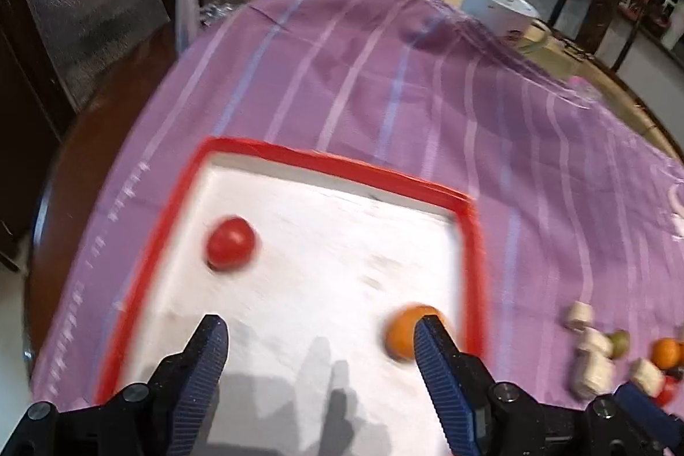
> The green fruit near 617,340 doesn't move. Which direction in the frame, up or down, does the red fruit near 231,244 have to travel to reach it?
down
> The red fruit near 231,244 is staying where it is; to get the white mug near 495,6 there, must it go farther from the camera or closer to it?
closer
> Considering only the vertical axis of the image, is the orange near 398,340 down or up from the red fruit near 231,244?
down
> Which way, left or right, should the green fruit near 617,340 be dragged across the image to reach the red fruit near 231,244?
left
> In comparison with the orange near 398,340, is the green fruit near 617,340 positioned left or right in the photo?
right
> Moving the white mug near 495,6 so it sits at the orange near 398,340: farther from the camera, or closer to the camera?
closer
